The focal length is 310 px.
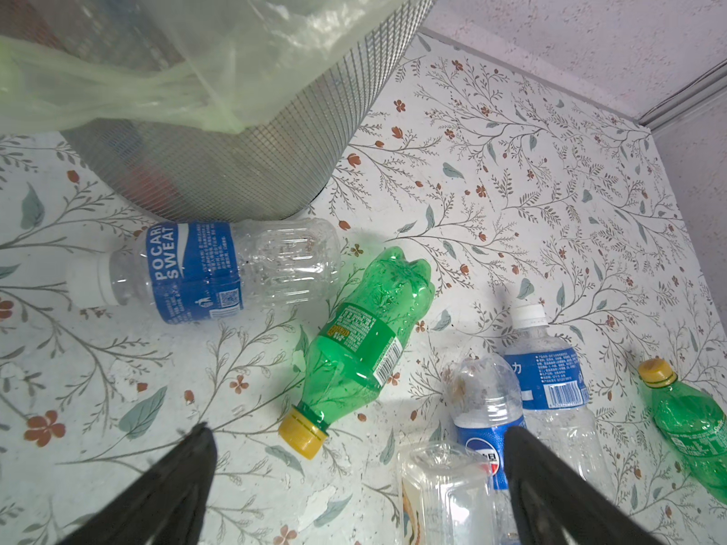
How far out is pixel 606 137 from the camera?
518mm

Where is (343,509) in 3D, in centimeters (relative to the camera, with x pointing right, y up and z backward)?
(-1.5, -16.5, -22.8)

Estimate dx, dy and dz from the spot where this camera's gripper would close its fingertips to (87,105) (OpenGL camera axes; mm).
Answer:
(-91, 101, -4)

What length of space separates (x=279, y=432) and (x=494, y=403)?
0.158 metres

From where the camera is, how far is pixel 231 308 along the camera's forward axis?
19.8 cm

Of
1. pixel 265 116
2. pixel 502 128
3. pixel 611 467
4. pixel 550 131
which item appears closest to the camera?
pixel 265 116

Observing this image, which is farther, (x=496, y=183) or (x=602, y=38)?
(x=602, y=38)

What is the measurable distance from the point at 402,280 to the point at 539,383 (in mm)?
153

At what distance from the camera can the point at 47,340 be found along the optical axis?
0.197 m

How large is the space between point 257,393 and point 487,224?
0.295 metres

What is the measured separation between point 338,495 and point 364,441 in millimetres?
39

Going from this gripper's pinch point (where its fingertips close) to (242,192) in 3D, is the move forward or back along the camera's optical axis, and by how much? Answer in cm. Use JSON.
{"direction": "forward", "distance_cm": 9.2}

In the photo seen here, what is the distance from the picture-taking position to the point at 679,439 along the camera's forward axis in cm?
34.5

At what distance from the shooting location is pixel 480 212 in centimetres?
36.0

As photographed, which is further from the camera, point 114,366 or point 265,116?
point 114,366

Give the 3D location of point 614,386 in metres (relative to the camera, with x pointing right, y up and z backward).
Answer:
(0.301, -0.128, -0.361)

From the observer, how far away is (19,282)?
0.655 ft

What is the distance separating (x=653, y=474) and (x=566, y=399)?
0.717 feet

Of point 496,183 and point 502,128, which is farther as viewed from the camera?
point 502,128

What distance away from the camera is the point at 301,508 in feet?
0.718

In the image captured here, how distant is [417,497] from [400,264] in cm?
15.3

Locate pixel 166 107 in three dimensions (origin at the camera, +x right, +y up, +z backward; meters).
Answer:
(-0.062, 0.049, -0.097)

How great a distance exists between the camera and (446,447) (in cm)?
24.6

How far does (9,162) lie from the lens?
0.216 m

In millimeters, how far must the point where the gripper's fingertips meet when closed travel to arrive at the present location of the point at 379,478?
180

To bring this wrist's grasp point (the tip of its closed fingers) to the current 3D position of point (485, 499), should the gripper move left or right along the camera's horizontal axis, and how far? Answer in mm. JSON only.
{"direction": "right", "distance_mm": 80}

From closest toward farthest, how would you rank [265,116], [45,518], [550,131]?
[265,116] < [45,518] < [550,131]
